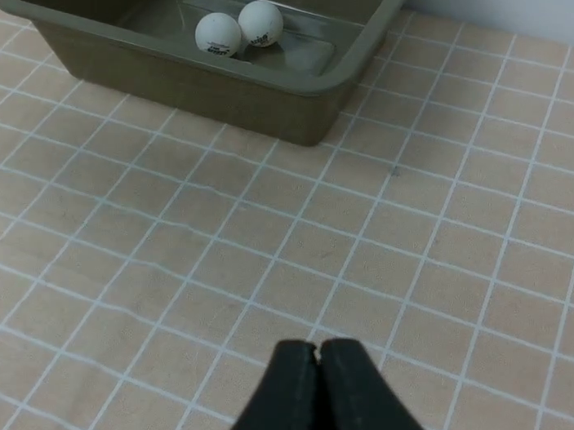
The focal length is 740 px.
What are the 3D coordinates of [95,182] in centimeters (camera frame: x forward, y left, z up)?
(57.1, 14.7, 2.5)

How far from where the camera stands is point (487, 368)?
456 millimetres

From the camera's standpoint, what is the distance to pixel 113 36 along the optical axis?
54.4cm

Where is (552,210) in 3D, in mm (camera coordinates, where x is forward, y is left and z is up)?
(534, -191, 3)

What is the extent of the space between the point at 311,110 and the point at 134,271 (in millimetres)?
170

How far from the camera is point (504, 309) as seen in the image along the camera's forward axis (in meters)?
0.48

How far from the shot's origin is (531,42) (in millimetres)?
659

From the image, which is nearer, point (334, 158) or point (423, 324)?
point (423, 324)

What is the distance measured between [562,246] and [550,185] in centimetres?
5.6

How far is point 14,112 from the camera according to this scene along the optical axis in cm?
62.8

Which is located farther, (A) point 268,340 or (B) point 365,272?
(B) point 365,272

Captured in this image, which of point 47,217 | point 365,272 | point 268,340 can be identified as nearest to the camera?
point 268,340

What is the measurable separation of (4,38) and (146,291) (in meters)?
0.33

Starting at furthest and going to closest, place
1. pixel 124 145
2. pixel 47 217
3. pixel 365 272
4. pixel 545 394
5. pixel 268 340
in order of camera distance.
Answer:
pixel 124 145 → pixel 47 217 → pixel 365 272 → pixel 268 340 → pixel 545 394

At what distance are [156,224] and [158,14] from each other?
10.30 inches

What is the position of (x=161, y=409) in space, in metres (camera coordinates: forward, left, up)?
(0.448, 0.075, -0.117)

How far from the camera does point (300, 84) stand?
0.50 m

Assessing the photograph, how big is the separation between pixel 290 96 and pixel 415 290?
16.1 cm

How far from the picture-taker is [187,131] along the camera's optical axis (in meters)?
0.60

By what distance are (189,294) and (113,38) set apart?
0.20m

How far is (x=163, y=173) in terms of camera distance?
0.57m

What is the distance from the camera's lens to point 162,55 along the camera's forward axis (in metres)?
0.53
